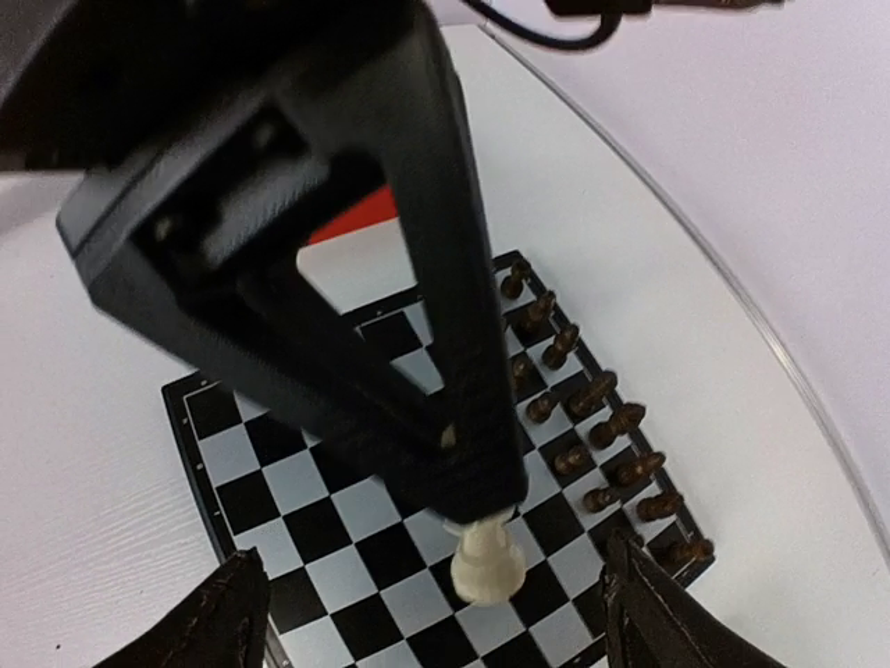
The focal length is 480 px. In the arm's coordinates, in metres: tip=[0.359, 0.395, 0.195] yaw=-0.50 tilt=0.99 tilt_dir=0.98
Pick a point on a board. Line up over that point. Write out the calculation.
Board: at (356, 560)
Going straight down, the gripper lands at: (387, 583)
Offset right in the picture: about -0.017 m
Offset up in the picture: about 0.013 m
Picture right, in the arm's axes = (cos(yaw), sin(yaw)) = (cos(-0.50), sin(-0.50)) = (0.878, -0.479)
Picture up, in the arm's axes = (-sin(yaw), cos(yaw)) = (0.479, 0.878)
Move = offset right * picture right + offset up * picture up = -0.017 * (0.878, -0.479) + 0.013 * (0.479, 0.878) = (-0.009, 0.020) m
Target = tip + move = (0.359, 0.395) + (-0.009, 0.020) = (0.350, 0.415) m
Length of the move = sqrt((-0.009)^2 + 0.020^2) = 0.022 m
Already lined up (within 0.02 m)? 0.022 >= 0.02, so no
